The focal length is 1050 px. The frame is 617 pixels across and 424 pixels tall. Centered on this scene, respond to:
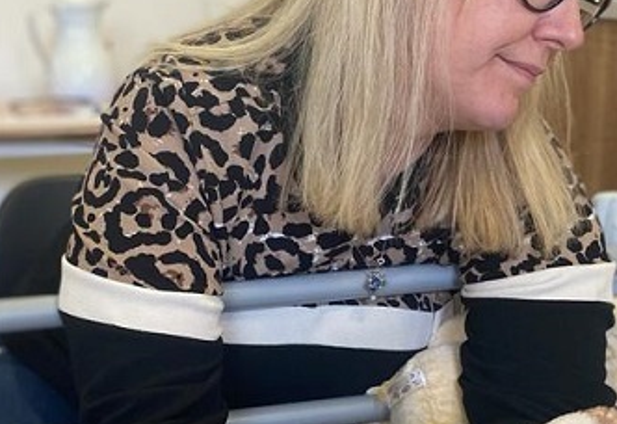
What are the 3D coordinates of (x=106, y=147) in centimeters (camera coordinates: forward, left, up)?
(80, 16, 5)

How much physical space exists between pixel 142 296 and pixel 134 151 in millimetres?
118

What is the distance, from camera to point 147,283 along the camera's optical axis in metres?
0.75

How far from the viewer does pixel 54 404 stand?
1094 mm

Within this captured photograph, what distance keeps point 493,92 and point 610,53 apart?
582mm

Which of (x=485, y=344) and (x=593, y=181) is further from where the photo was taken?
(x=593, y=181)

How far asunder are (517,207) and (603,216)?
0.22 m

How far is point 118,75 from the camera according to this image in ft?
6.70

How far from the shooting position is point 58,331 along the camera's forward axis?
104 centimetres

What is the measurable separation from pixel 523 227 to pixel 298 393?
0.79 feet

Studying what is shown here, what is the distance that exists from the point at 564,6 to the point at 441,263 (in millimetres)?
247

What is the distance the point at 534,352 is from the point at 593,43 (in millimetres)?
623

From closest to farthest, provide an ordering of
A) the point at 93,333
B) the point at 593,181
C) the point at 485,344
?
the point at 93,333 < the point at 485,344 < the point at 593,181

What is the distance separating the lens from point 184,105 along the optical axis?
809 mm

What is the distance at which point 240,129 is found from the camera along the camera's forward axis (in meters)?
0.82

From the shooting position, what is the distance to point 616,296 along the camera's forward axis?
106cm

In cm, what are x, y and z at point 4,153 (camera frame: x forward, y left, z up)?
(182, 54, 10)

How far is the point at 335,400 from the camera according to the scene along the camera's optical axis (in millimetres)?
903

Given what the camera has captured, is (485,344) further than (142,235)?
Yes

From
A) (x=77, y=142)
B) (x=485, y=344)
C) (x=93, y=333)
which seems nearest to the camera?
(x=93, y=333)

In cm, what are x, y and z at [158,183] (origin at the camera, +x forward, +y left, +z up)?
(78, 11, 2)

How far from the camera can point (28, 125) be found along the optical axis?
5.51ft

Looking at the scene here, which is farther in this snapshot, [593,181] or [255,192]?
[593,181]
